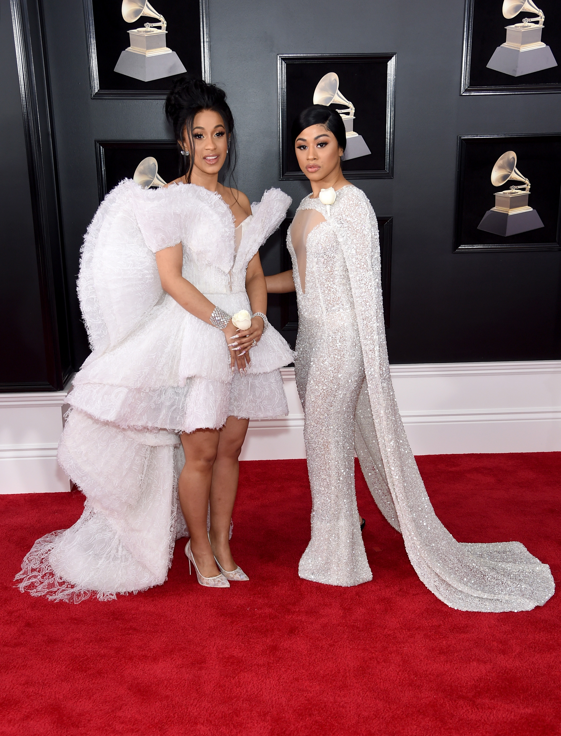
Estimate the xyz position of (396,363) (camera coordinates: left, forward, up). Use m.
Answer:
(-0.65, 3.62, 0.02)

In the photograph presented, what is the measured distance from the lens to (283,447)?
3.66m

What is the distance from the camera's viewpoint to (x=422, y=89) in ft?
10.7

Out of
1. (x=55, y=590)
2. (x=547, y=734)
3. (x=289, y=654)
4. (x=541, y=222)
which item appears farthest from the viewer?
(x=541, y=222)

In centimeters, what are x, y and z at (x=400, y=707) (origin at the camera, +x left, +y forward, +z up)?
(-34, 184, -97)

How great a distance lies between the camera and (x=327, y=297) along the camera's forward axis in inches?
91.2

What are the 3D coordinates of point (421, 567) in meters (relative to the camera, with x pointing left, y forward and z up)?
(-0.52, 2.38, -0.74)

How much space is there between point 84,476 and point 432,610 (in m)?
1.35

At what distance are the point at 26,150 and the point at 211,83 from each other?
941 millimetres

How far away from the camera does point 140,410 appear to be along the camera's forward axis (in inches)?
88.7

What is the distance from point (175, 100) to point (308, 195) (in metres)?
1.00

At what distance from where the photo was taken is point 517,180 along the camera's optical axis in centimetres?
339

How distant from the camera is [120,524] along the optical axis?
2473 mm

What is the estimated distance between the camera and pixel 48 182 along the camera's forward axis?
312 centimetres

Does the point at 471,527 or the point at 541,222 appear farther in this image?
the point at 541,222

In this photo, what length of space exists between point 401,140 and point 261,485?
76.0 inches

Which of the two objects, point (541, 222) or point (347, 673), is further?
point (541, 222)

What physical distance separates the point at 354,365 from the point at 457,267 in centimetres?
145

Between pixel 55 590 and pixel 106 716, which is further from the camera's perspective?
pixel 55 590

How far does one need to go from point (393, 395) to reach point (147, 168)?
177 cm

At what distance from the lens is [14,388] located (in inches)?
126

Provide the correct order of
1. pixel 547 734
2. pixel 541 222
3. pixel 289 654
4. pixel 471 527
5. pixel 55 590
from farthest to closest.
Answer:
pixel 541 222 > pixel 471 527 > pixel 55 590 > pixel 289 654 > pixel 547 734

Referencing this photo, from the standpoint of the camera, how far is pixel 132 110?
3.19 meters
